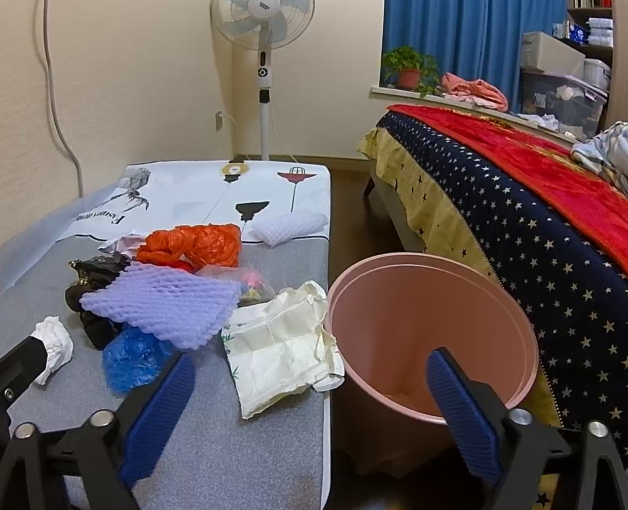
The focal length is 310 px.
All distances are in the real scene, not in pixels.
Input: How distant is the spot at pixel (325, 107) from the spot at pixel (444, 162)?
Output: About 118.1 cm apart.
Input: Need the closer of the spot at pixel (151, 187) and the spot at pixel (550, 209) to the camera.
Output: Closer: the spot at pixel (550, 209)
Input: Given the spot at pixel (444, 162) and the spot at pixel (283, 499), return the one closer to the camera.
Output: That would be the spot at pixel (283, 499).
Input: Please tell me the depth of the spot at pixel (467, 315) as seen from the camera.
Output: About 39.1 cm.
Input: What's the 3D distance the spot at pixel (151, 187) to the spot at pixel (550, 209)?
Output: 70.4 cm or so.
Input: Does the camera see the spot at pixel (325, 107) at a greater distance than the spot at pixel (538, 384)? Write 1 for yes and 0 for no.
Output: 1
